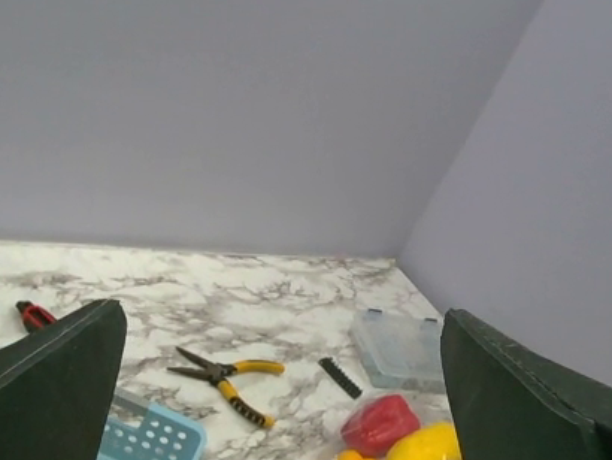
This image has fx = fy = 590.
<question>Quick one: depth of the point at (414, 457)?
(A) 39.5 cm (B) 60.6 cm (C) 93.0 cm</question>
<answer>(B) 60.6 cm</answer>
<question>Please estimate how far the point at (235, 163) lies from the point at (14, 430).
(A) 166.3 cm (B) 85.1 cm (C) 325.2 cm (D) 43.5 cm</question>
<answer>(B) 85.1 cm</answer>
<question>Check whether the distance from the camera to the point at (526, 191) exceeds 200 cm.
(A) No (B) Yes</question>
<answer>(A) No</answer>
